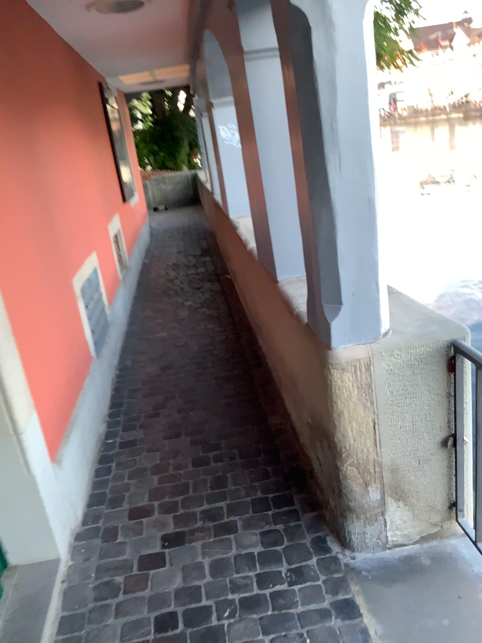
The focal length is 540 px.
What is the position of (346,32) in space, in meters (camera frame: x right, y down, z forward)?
(0.27, -0.71, 1.35)

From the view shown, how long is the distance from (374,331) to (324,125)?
609 millimetres

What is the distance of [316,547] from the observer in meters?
1.86

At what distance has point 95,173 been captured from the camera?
4.62m

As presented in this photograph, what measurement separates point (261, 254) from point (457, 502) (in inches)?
52.3

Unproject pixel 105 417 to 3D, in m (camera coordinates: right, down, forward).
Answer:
(-0.72, 0.55, 2.88)

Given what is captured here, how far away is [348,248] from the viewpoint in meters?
1.52

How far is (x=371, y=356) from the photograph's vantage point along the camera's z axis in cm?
161

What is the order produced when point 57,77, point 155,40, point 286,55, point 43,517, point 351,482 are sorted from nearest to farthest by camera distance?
point 286,55 < point 351,482 < point 43,517 < point 57,77 < point 155,40

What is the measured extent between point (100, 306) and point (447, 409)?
2744 millimetres

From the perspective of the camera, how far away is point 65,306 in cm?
267

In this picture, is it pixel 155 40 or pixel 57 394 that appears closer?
pixel 57 394

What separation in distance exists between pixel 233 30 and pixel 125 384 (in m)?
2.04

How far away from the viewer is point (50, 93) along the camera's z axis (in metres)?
3.23

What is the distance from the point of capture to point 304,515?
2031 millimetres

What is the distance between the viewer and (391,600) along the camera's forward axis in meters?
1.64

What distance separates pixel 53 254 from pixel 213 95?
2.18 metres

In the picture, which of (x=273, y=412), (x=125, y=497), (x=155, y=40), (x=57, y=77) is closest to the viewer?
(x=125, y=497)

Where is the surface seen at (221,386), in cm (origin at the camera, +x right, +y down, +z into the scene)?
(-11, 42, 311)

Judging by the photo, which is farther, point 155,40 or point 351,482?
point 155,40

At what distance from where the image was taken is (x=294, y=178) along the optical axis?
1531 millimetres

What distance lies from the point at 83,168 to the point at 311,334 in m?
2.94

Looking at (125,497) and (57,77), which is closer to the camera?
(125,497)
